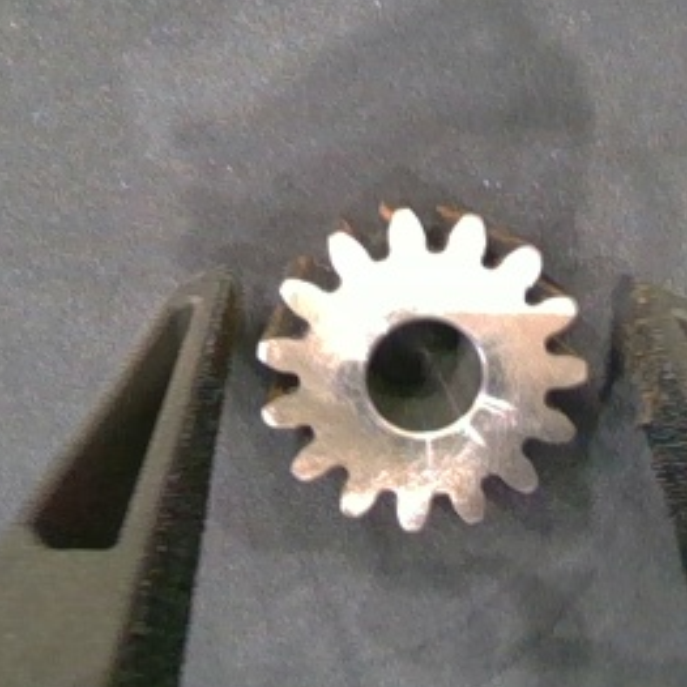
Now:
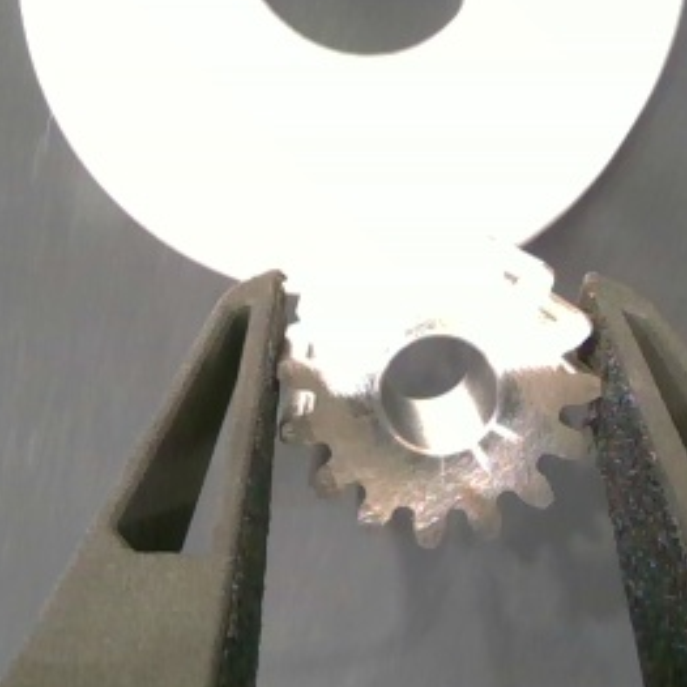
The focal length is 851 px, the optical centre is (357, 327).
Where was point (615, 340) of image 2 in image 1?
on the gripper
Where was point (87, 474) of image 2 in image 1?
[48, 114]
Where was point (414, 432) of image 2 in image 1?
moved
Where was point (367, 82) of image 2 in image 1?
out of view
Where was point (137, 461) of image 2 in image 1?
on the gripper
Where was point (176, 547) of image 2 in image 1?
on the gripper
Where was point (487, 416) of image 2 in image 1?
moved
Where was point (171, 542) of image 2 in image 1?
on the gripper
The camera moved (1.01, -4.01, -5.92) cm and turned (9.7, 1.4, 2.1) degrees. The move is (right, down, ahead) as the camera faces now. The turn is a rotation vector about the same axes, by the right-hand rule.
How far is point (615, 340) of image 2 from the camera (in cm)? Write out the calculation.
In image 1: it moves with the camera, so can't triangulate
Estimated depth ≈ 10.5 cm
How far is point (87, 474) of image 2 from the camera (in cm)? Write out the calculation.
In image 1: (48, 114)
Lens distortion: small
Corrected for the turn = (48, 114) rotated by (-9.7, -1.4, -2.1) degrees = (28, 272)
Shift in y = 272 - 474 = -202 px
Pixels from centre = 272 - 327 = -55 px
Depth = (focal length × move down - pixels from centre × move ahead) / shift = (851 × (-4.01) - (-55) × (-5.92)) / (-202) = (-3412.51 - 325.6) / (-202) = -3738.11 / (-202) = 18.5 cm
